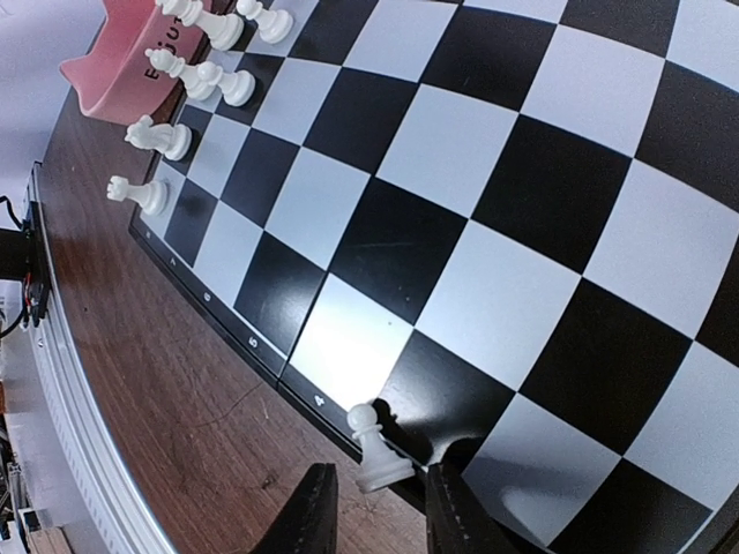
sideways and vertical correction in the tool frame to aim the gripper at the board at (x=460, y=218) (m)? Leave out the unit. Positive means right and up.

0.020, 0.060

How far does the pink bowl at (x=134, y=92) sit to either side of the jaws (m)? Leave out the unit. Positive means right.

-0.153

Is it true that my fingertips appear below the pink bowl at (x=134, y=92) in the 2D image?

yes

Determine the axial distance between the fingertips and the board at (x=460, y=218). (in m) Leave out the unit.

0.033

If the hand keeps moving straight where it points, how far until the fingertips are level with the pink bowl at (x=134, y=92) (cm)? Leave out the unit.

16.1

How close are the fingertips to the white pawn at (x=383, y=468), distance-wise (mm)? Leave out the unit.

4

